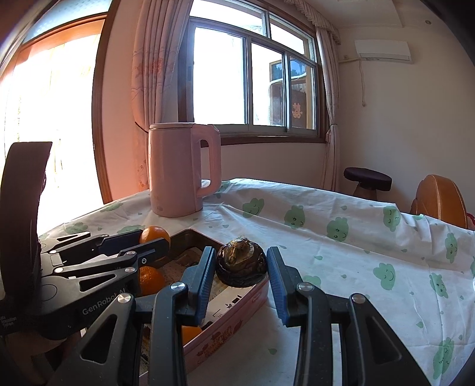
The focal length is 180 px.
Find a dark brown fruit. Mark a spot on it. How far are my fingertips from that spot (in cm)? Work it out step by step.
Where the fingertips would meet: pixel (241, 254), depth ≈ 12.9 cm
Dark brown fruit: pixel (241, 266), depth ≈ 11.2 cm
Ahead = object depth - fingertip depth = 11.2 - 12.9 = -1.7 cm
Right of the fingertips ≈ 0.0 cm
Down from the fingertips ≈ 0.3 cm
Distance = √(ahead² + right² + down²) = √((-1.7)² + 0.0² + 0.3²) = 1.7 cm
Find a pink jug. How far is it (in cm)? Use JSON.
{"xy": [177, 192], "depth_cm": 39.4}
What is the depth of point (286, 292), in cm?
7.2
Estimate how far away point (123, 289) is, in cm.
8.4
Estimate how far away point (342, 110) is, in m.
1.930
